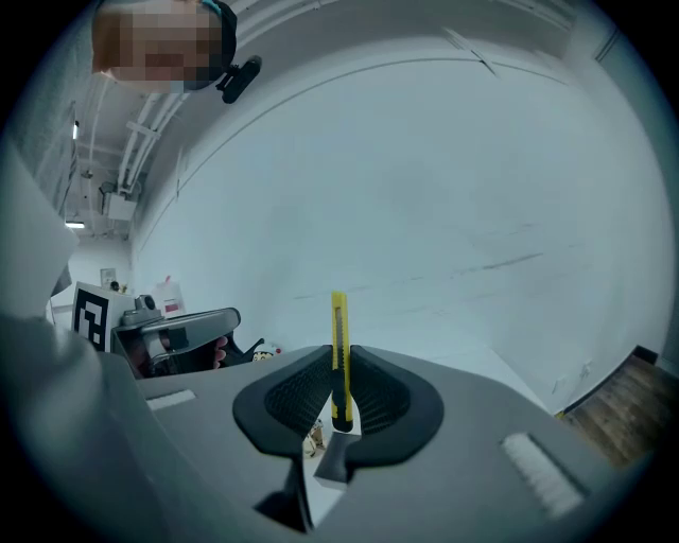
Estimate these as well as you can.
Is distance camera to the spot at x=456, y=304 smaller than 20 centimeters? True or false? False.
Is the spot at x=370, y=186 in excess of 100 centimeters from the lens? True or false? False.
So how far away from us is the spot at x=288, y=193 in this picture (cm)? 63.5 centimeters.
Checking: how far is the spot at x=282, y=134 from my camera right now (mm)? 635 millimeters.
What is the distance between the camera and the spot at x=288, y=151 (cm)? 62.8 centimeters.
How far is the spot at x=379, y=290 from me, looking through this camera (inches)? 21.3 inches.
